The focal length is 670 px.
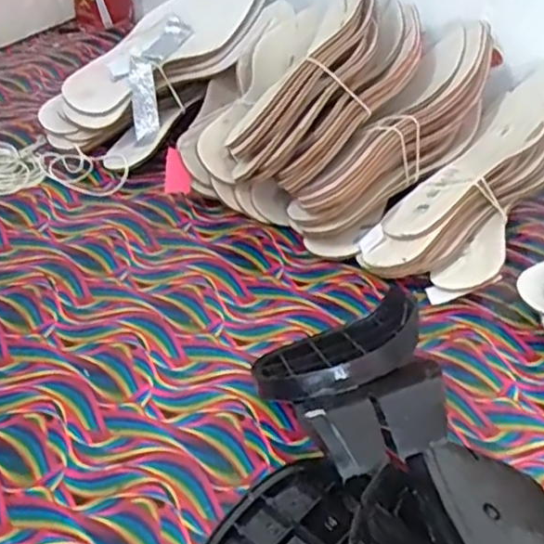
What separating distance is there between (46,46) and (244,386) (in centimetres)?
62.5

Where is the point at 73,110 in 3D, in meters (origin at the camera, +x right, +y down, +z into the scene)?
(-0.199, -0.163, 0.662)

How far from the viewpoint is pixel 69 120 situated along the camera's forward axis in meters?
0.661

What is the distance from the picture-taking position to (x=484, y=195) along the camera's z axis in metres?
0.569

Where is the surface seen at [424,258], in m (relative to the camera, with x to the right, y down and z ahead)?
(0.118, -0.011, 0.529)

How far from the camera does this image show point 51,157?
661 millimetres

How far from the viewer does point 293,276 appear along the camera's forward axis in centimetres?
56.0

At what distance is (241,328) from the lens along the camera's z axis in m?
0.511

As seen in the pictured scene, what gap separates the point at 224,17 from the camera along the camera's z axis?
743 mm

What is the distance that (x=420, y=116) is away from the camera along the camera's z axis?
0.609m

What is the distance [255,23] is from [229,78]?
6.4 centimetres

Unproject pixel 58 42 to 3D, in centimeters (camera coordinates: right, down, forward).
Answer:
(-28.9, -31.0, 88.8)

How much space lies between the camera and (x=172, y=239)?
587mm

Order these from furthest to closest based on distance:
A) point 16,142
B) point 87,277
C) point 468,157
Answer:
point 16,142 → point 468,157 → point 87,277

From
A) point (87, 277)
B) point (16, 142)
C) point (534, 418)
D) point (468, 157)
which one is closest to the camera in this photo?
point (534, 418)

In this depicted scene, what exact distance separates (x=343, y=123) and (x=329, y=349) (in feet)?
0.682

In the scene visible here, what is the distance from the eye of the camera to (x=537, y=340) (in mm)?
521

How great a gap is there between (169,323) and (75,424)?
109mm

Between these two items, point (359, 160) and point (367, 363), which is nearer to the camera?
point (367, 363)

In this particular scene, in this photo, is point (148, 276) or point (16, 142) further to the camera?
point (16, 142)

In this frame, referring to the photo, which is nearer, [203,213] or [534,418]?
[534,418]

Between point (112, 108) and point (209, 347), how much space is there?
30.1cm

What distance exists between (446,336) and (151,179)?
307 mm
